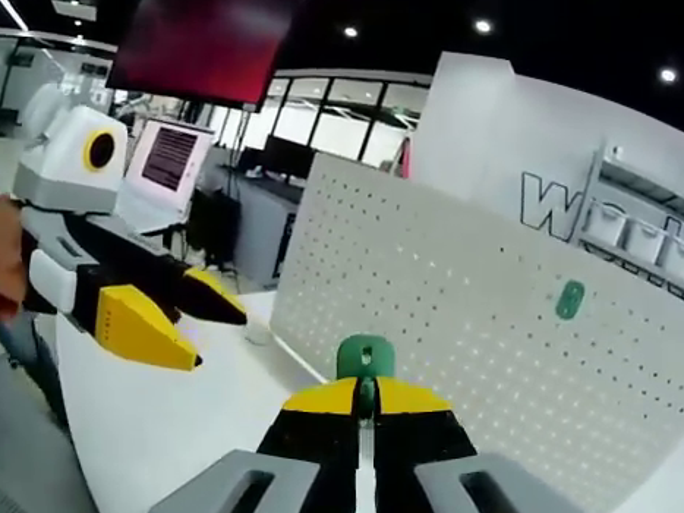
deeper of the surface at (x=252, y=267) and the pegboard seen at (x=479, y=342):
the surface at (x=252, y=267)
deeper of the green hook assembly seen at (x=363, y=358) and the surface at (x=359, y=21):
the surface at (x=359, y=21)
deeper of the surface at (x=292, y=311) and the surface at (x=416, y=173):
the surface at (x=416, y=173)
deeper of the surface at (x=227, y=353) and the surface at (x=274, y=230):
the surface at (x=274, y=230)
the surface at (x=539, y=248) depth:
29.9cm
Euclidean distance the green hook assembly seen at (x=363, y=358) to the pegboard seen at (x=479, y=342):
28.2cm
